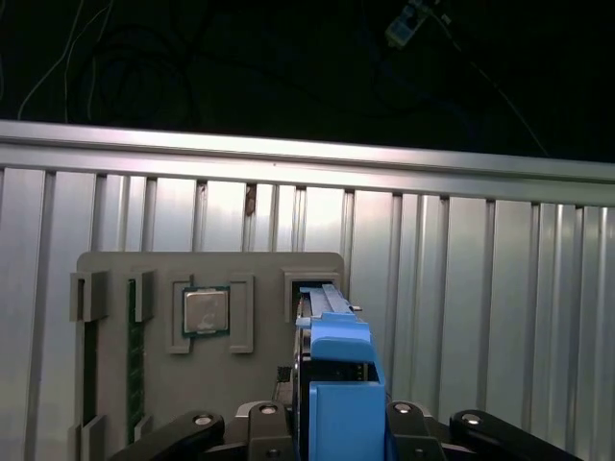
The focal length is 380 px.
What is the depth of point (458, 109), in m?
1.178
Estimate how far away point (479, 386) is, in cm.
31.4
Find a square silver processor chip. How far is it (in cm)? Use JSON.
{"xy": [206, 306], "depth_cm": 28.7}
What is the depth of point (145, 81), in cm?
112.6
